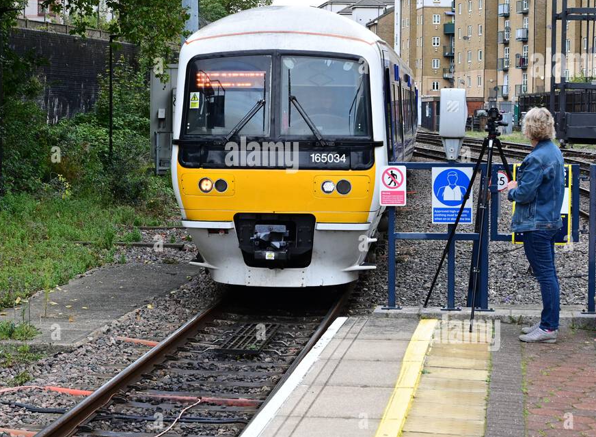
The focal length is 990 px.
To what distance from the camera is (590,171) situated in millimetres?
8454

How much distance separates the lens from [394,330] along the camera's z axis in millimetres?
8460

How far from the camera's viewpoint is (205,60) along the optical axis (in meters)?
10.7

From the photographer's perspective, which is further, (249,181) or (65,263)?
(65,263)

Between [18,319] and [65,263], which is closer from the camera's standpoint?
[18,319]

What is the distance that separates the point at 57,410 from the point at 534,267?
3.83 metres

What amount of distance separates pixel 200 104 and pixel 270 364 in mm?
3375

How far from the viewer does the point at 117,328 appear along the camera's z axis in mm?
9840

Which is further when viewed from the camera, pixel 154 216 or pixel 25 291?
pixel 154 216

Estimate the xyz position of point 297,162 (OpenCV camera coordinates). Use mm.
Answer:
(-4, -579, 10204)

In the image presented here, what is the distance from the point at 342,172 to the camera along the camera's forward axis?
1019cm

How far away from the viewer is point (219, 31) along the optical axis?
10838 mm

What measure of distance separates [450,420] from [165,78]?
708 cm

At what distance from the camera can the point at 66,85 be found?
32032 millimetres

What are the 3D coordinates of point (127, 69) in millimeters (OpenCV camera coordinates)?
(-4788, -4192, 27678)

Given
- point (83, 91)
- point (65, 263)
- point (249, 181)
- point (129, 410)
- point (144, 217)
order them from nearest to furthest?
point (129, 410), point (249, 181), point (65, 263), point (144, 217), point (83, 91)

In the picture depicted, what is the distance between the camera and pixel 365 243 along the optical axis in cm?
1046

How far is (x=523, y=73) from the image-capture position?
247ft

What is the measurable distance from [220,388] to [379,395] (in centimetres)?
169

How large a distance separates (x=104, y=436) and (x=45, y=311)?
3916 millimetres

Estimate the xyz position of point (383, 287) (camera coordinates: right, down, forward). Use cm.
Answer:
(105, 84, 1233)

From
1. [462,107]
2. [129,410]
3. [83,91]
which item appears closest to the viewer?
[129,410]

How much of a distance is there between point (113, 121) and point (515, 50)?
5947 cm
